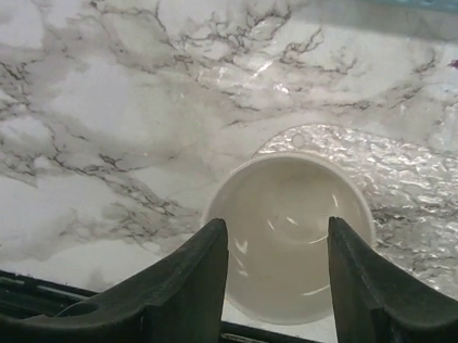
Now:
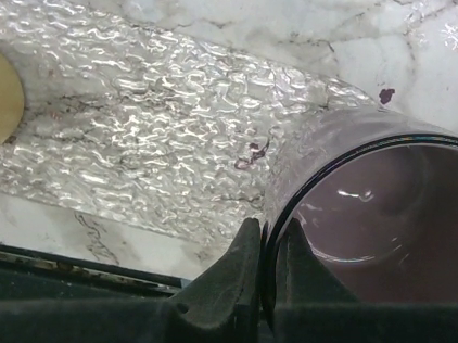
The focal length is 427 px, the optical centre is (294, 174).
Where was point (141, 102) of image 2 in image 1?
[436, 213]
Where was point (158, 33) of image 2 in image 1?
[455, 159]
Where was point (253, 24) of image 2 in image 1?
out of view
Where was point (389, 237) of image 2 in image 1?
out of view
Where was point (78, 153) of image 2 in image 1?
hidden
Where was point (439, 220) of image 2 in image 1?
out of view
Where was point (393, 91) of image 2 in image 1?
out of view
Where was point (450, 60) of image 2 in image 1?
out of view
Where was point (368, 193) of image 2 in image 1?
out of view
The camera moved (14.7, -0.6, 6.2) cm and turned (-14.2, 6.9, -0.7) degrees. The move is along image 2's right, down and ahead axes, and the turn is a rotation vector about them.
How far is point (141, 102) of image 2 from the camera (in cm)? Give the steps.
Same point in image 1: (436, 213)
Lens distortion: small
With the camera's turn undone = (436, 213) rotated by (14.2, -6.9, 0.7) degrees = (382, 108)
Shift in x = 382 − 141 = 241 px
Pixels from centre = 382 − 294 = 88 px
Depth = (focal length × move right − pixels from centre × move ahead) / shift = (427 × 14.7 − 88 × 6.2) / 241 = (6276.9 − 545.6) / 241 = 5731.3 / 241 = 23.8 cm
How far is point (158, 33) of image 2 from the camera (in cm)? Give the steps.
Same point in image 1: (455, 159)
Lens distortion: small
With the camera's turn undone = (455, 159) rotated by (14.2, -6.9, 0.7) degrees = (404, 54)
Shift in x = 404 − 158 = 246 px
Pixels from centre = 404 − 294 = 110 px
Depth = (focal length × move right − pixels from centre × move ahead) / shift = (427 × 14.7 − 110 × 6.2) / 246 = (6276.9 − 682) / 246 = 5594.9 / 246 = 22.7 cm
